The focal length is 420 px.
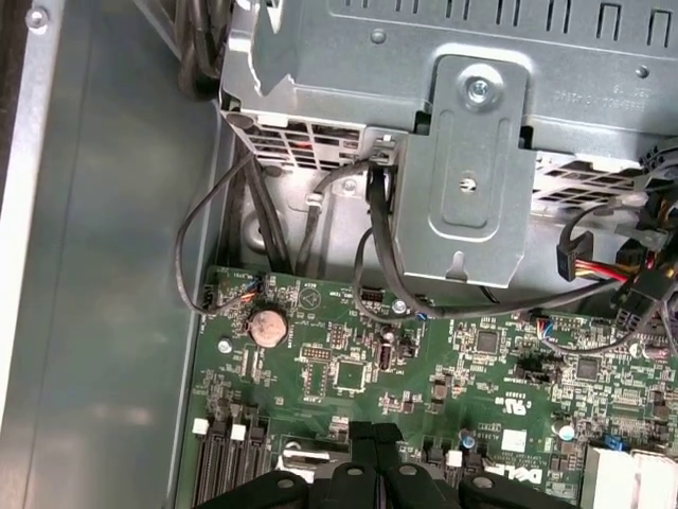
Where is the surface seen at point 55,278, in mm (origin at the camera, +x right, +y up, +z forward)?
(-79, -5, 116)

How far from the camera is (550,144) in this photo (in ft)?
0.51

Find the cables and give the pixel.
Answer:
(265, 212)

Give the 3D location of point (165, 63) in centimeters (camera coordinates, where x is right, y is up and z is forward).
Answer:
(-6.8, 7.7, 16.3)

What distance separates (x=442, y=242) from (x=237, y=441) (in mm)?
161

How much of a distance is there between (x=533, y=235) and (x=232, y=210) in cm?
18.2

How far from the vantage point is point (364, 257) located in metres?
0.25

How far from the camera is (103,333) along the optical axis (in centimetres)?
14.5

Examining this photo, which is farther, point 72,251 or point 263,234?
point 263,234

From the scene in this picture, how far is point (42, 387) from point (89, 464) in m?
0.05

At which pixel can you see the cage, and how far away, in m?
(478, 158), 0.155 m

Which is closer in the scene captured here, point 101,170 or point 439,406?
point 101,170

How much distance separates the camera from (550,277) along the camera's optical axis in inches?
9.79

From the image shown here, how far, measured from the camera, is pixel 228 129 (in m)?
0.24

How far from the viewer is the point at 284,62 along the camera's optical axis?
0.14 meters

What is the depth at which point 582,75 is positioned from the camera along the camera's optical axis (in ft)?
0.51

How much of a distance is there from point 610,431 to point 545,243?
11.1 centimetres

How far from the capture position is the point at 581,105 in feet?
0.51
